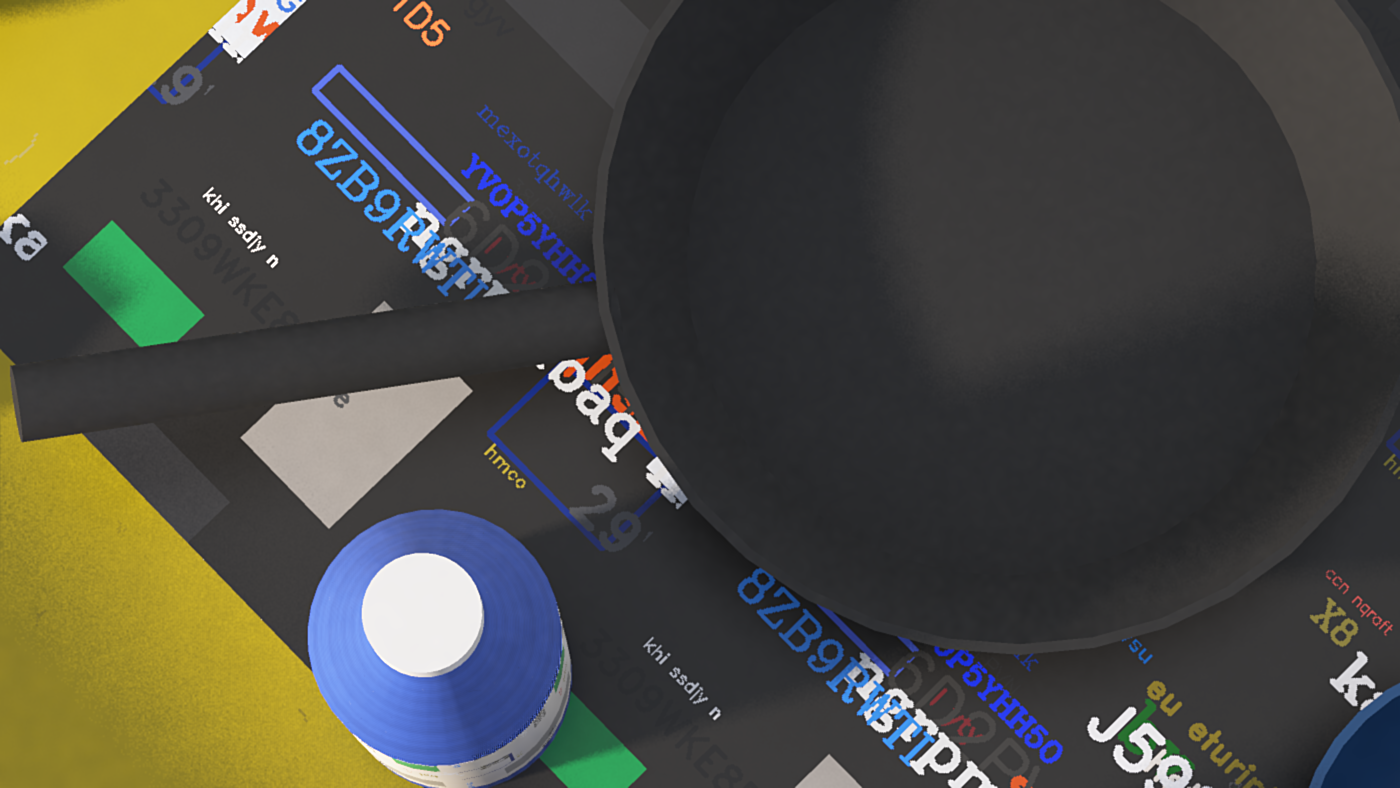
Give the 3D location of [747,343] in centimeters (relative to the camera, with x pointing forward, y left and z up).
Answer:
(128.2, -1.4, 1.5)

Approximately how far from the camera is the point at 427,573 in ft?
3.582

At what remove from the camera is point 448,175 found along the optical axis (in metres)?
1.294

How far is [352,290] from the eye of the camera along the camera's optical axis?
50.72 inches

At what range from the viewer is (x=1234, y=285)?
1.286 m

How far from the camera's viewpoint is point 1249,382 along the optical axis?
1.281 m

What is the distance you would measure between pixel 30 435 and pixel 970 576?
0.900 ft

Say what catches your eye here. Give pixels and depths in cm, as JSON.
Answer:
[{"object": "pan", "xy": [943, 302], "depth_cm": 128.5}]

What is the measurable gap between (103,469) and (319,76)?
0.133m

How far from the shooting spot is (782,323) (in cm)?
128.3

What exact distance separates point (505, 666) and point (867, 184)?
235 millimetres

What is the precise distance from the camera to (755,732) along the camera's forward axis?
126.9 cm

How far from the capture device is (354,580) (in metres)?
1.129

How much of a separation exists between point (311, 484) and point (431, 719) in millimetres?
171

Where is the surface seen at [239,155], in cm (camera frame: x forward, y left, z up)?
(129.4, 13.7, 7.1)
